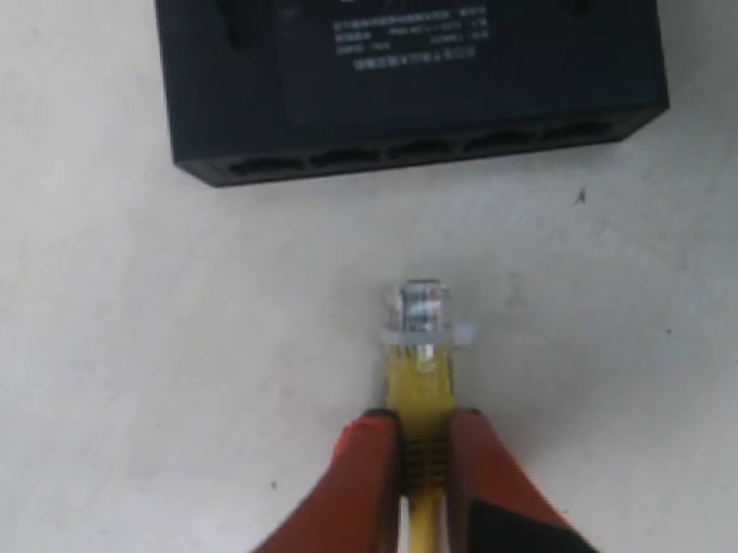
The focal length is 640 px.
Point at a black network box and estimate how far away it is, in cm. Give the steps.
Pixel: (286, 88)
Opposite edges: (167, 93), (666, 93)
Size in pixels = 666 - 167 = 499 px
Real size ~ 7.9 cm
Depth = focal length * real size / size in pixels = 640 * 7.9 / 499 = 10.1 cm
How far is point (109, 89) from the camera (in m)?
0.126
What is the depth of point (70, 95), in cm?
12.6
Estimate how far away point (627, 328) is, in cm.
12.7
